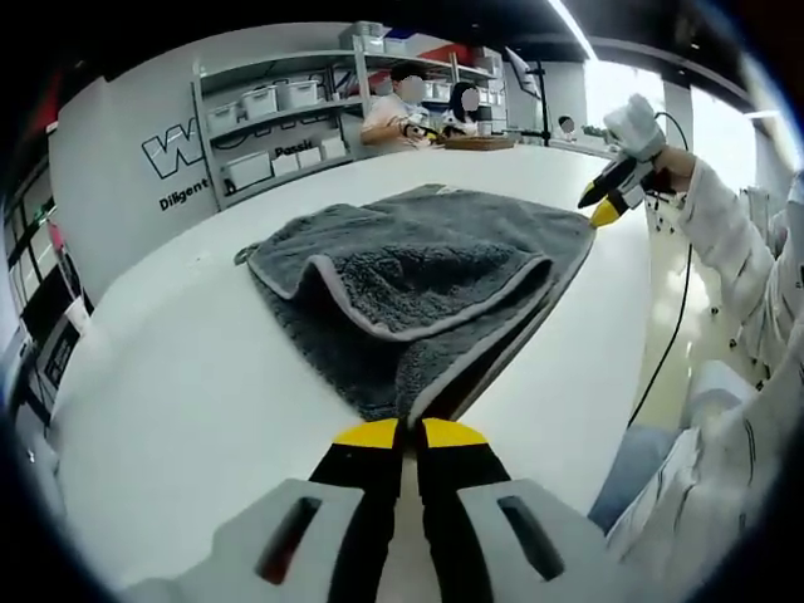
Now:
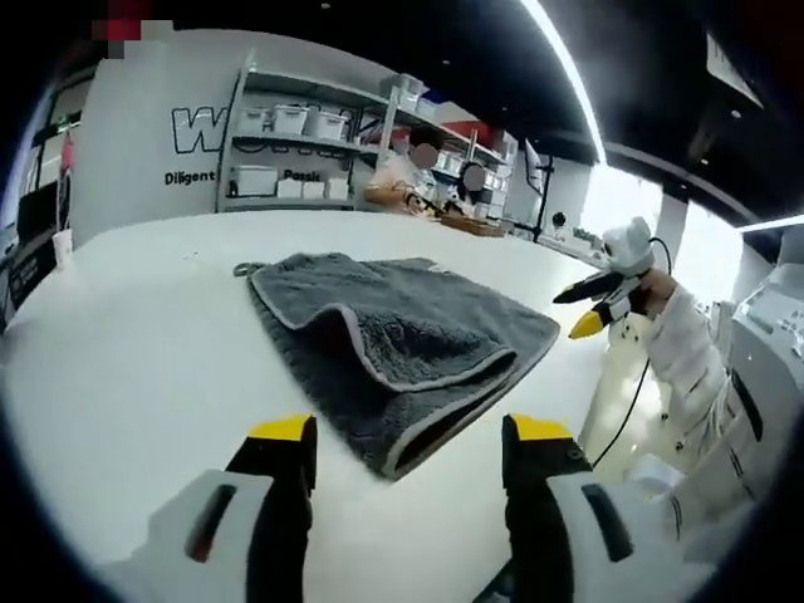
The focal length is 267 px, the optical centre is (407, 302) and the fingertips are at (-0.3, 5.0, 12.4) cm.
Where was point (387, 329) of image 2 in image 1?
[377, 267]
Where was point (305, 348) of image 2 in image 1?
[305, 317]
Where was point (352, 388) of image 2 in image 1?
[356, 350]
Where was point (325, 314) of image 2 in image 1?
[307, 271]
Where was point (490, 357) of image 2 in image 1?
[521, 271]
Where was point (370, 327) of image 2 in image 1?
[352, 270]
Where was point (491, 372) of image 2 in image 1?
[526, 289]
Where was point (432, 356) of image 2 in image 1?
[448, 284]
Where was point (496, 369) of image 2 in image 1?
[531, 285]
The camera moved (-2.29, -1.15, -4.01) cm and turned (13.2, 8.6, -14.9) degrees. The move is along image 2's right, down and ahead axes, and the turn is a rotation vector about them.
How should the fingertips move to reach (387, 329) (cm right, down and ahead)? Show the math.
Same point in image 1: (377, 267)
Lens distortion: small
Corrected for the turn = (377, 267) rotated by (-13.2, -8.6, 14.9) degrees = (338, 316)
Shift in x = 338 - 387 = -49 px
Pixels from centre = 338 - 407 = -69 px
Depth = (focal length * move right - pixels from centre * move ahead) / shift = (267 * (-2.29) - (-69) * (-4.01)) / (-49) = (-611.43 - 276.69) / (-49) = -888.12 / (-49) = 18.1 cm
Right of the camera = (x - centre x) * depth / focal length = (387 - 407) * 18.1 / 267 = -1.4 cm
Down from the camera = (y - centre y) * depth / focal length = (329 - 302) * 18.1 / 267 = 1.8 cm
From the fingertips = (right, down, depth) - fingertips = (-1.4, 1.8, 18.1) - (-0.3, 5.0, 12.4) = (-1.1, -3.2, 5.7) cm
Between the fingers? no
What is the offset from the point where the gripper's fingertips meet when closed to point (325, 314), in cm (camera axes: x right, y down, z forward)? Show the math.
Same point in image 1: (307, 271)
Lens distortion: small
Corrected for the turn = (307, 271) rotated by (-13.2, -8.6, 14.9) degrees = (264, 301)
Shift in x = 264 - 325 = -61 px
Pixels from centre = 264 - 407 = -143 px
Depth = (focal length * move right - pixels from centre * move ahead) / shift = (267 * (-2.29) - (-143) * (-4.01)) / (-61) = (-611.43 - 573.43) / (-61) = -1184.86 / (-61) = 19.4 cm
Right of the camera ~ -6.1 cm
Down from the camera ~ 0.9 cm
From the fingertips = (right, down, depth) - fingertips = (-6.1, 0.9, 19.4) - (-0.3, 5.0, 12.4) = (-5.8, -4.1, 7.0) cm
Between the fingers? no
